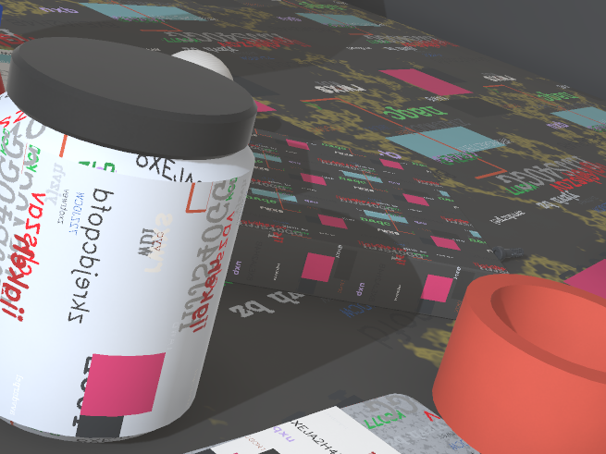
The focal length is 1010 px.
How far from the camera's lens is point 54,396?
0.327 meters

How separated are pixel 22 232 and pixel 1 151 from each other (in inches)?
1.02

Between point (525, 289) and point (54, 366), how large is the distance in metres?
0.221

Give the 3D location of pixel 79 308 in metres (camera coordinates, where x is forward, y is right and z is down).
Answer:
(0.315, -0.069, 0.025)

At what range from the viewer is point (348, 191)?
0.569 meters

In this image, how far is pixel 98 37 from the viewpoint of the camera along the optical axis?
88.9 cm

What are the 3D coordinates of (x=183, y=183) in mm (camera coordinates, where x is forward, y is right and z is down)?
(308, -36, -13)

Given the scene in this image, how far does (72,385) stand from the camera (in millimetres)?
325

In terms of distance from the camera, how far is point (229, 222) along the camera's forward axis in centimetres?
33.3

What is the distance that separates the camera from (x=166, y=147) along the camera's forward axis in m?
0.304

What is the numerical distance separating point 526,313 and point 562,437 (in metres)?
0.085

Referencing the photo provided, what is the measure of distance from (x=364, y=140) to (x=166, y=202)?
0.507 m

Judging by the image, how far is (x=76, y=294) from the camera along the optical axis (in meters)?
0.314

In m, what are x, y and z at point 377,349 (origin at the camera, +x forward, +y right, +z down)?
(0.463, 0.035, 0.056)

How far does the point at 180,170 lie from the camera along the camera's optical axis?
12.15 inches

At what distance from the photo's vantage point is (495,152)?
88.3 cm

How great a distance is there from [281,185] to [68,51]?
8.89 inches
